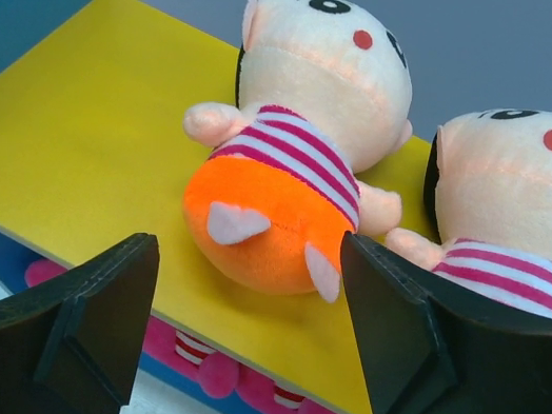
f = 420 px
Operator: If I pad the canvas so the yellow shelf board @ (70, 154) ends up centred, which side needs the extra padding, right or left?
Robot: Left.
Operator: Cutting the print down the middle and keeping only the right piece, would you still have most of the yellow shelf board @ (70, 154)?
Robot: No.
